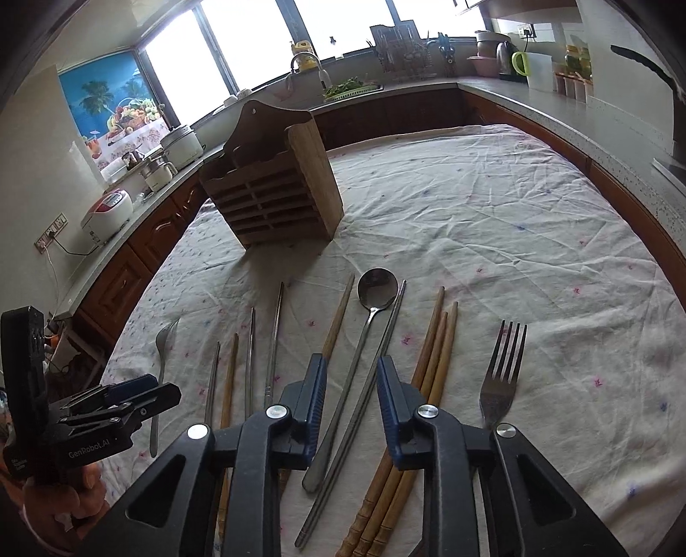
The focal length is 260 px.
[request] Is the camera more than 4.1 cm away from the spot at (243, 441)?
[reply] yes
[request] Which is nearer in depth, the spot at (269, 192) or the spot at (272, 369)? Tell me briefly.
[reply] Going with the spot at (272, 369).
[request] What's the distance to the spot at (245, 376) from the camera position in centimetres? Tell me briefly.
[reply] 20.6 cm, roughly.
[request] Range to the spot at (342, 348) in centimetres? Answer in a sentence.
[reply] The camera is 20.1 cm from the spot at (342, 348).
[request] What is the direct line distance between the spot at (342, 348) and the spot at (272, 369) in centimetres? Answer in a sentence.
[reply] The distance is about 6.1 cm.
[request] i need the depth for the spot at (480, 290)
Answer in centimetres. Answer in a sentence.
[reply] I'd estimate 19.6 cm.
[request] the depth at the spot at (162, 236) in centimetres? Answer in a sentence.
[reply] I'd estimate 101.5 cm.
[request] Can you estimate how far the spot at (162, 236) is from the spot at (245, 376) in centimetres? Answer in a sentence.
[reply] That's roughly 119.1 cm.
